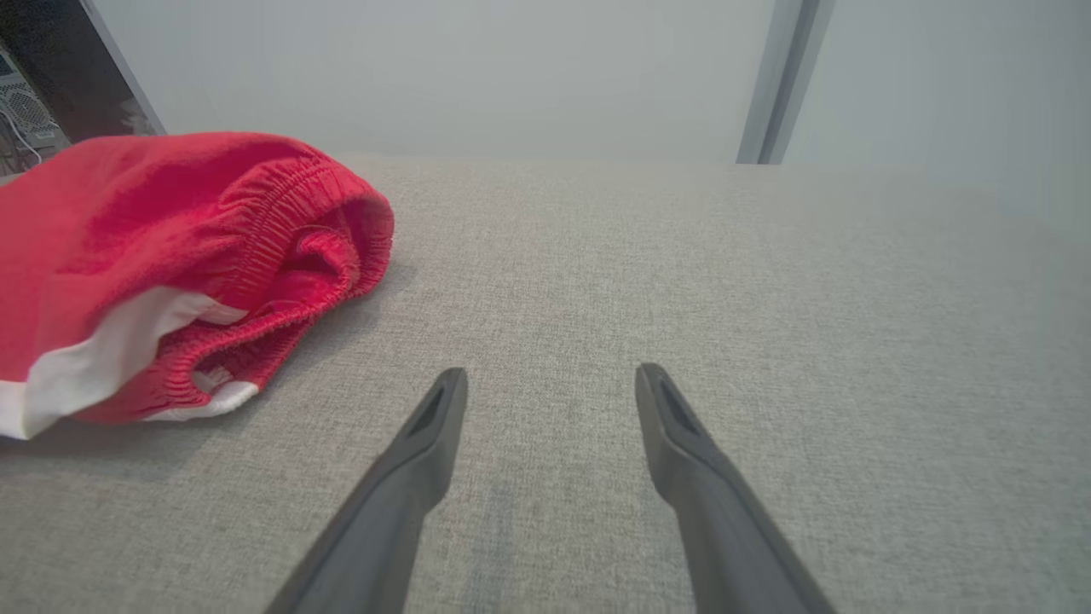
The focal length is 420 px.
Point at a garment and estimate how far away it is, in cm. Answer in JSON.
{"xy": [187, 241], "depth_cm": 13.0}
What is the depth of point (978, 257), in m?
0.229
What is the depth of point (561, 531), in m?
0.124
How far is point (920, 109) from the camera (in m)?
0.530
